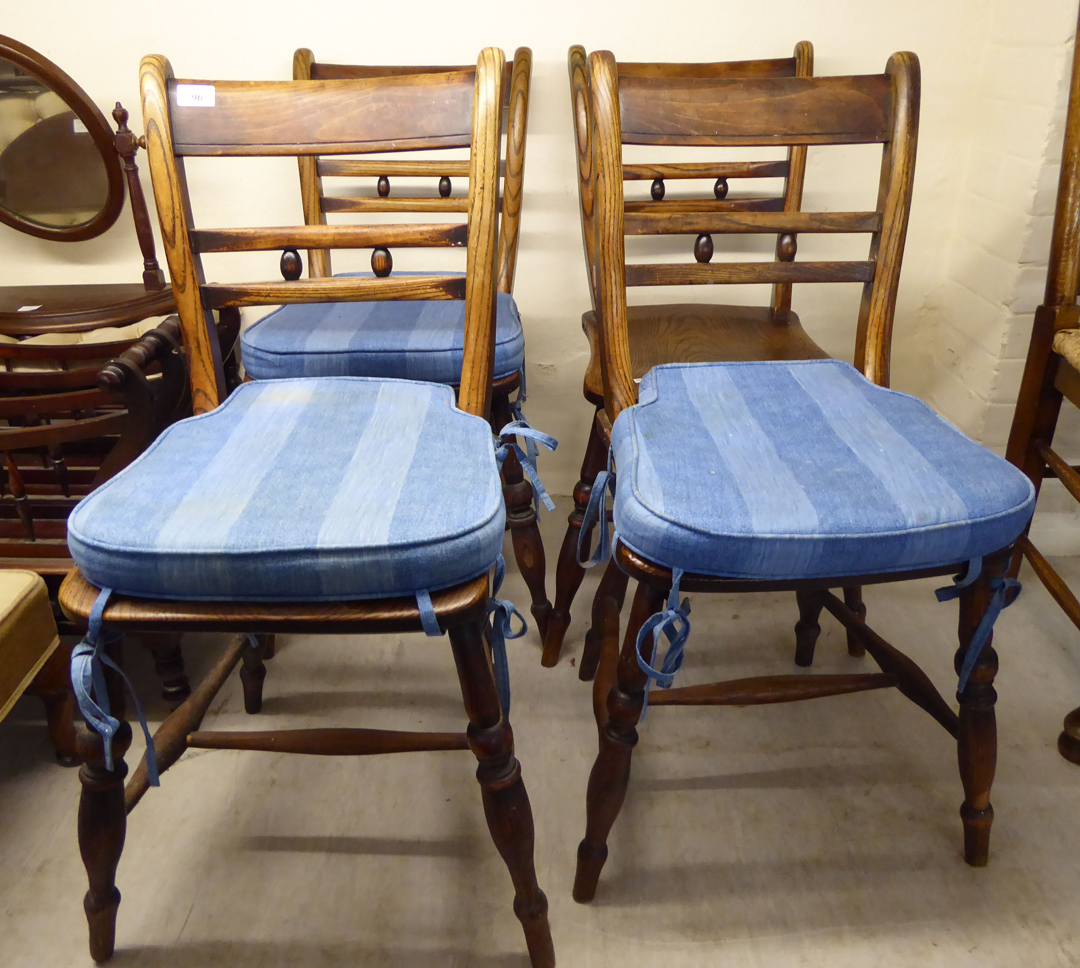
sensor-to-blue fabric bow near x=97, y=688 distance (centimeters) = 119
sensor-to-wooden dining chair near x=781, y=440 distance (centimeters) = 129
sensor-to-chair leg foot near x=501, y=789 distance (centimeters) = 125
